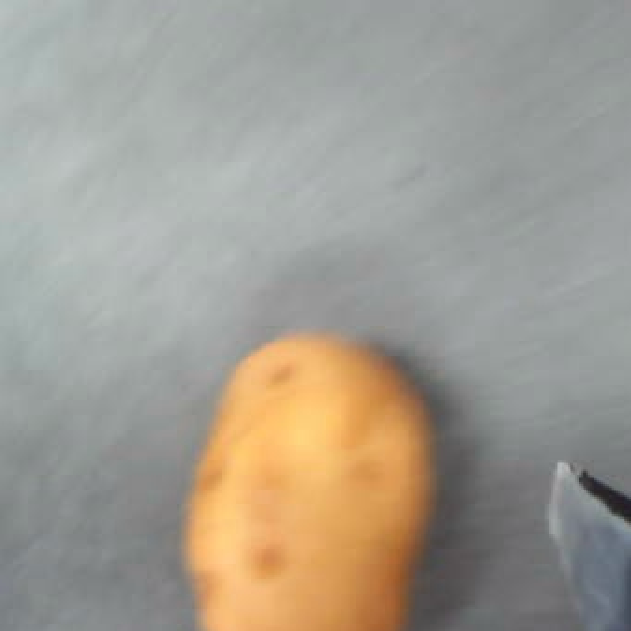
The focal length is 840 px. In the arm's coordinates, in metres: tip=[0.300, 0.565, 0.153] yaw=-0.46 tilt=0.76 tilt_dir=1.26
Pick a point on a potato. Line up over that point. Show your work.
Potato: pixel (313, 510)
Spot straight below the gripper: (317, 542)
Offset right in the image ≈ 0.000 m
Offset up in the image ≈ 0.008 m
Image right, in the arm's axes = (cos(yaw), sin(yaw)) = (cos(-0.46), sin(-0.46)) = (0.896, -0.444)
Image up, in the arm's axes = (-sin(yaw), cos(yaw)) = (0.444, 0.896)
Move = offset right × image right + offset up × image up = 0.000 × (0.896, -0.444) + 0.008 × (0.444, 0.896) = (0.004, 0.007) m
Goal = tip + move = (0.300, 0.565) + (0.004, 0.007) = (0.304, 0.572) m
Length of the move = √(0.004² + 0.007²) = 0.008 m
Lined up to begin with (within 0.02 m)? 0.008 < 0.02, so yes
